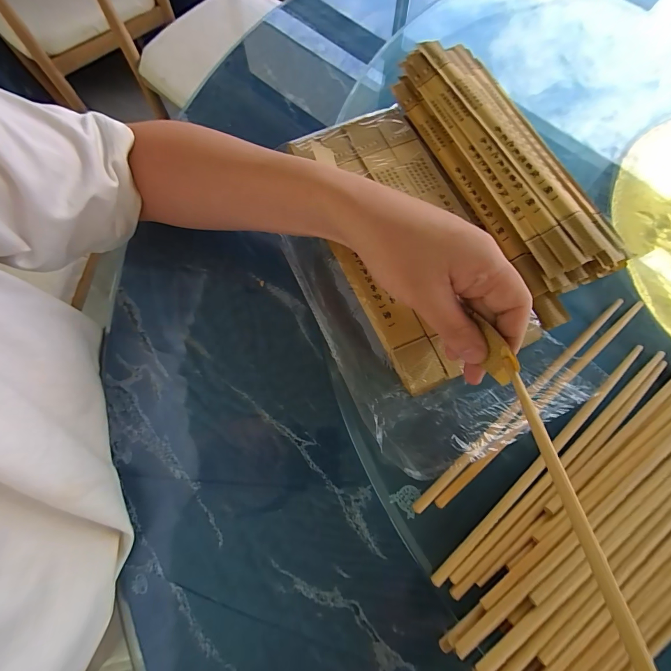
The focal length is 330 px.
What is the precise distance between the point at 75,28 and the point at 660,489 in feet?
5.095

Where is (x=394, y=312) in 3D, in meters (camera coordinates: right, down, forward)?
(0.050, -0.019, 0.279)

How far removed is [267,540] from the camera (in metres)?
0.277

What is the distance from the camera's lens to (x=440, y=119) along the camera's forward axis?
31.6 centimetres

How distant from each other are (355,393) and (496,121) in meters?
0.274

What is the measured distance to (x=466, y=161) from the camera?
0.307 meters

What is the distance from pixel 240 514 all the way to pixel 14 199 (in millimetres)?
282

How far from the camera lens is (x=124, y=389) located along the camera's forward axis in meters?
0.310

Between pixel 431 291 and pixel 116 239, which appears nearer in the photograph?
pixel 431 291

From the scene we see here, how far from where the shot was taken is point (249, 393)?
31.2 cm

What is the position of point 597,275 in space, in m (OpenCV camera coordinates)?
(0.227, -0.052, 0.286)

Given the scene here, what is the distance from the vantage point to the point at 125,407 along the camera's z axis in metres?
0.305

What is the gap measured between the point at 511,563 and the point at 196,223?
37.6cm

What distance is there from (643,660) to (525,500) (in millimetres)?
125

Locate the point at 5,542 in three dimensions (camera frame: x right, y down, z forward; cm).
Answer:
(-19.4, 12.2, 19.5)

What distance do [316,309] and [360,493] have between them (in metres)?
0.166

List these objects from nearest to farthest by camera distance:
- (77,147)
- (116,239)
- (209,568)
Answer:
1. (77,147)
2. (209,568)
3. (116,239)

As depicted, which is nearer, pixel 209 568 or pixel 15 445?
pixel 15 445

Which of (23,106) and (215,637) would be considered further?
(215,637)

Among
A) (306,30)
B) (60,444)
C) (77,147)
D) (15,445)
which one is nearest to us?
(15,445)

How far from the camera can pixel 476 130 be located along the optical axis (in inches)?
11.82

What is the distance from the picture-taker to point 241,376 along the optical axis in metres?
0.317

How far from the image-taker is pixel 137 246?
1.123 feet
